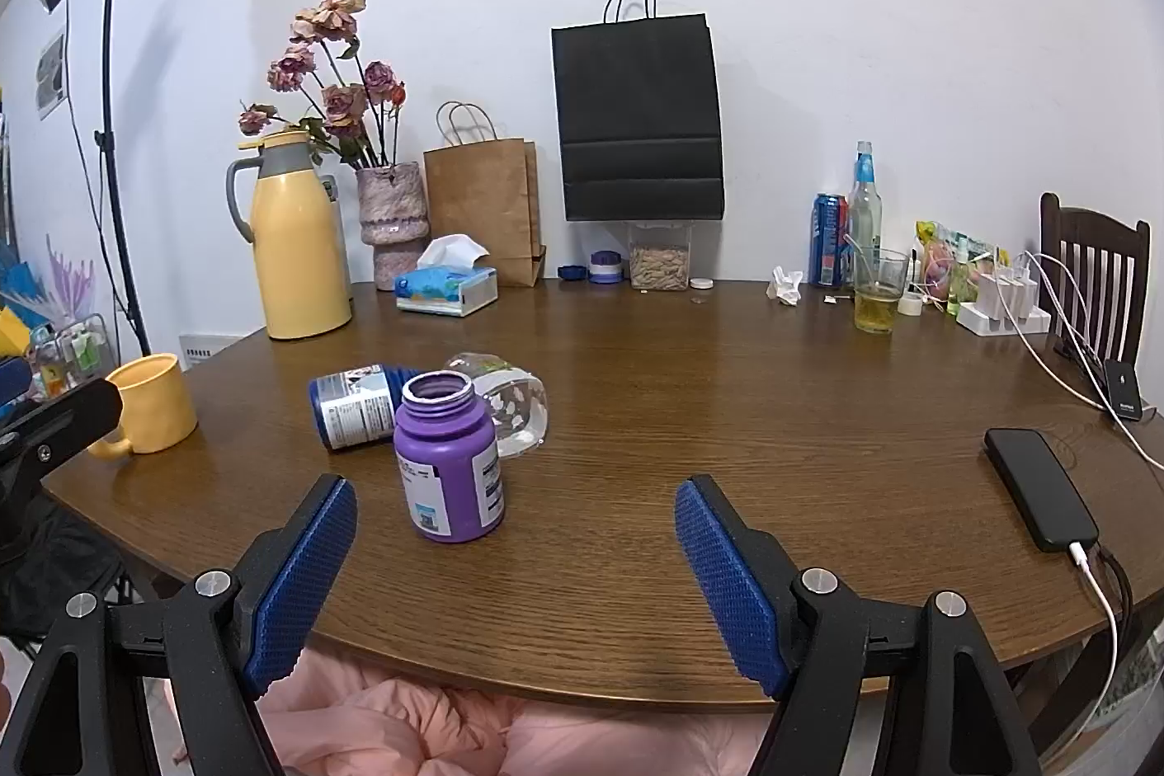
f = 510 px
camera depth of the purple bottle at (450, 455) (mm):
276
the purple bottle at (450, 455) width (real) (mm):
60
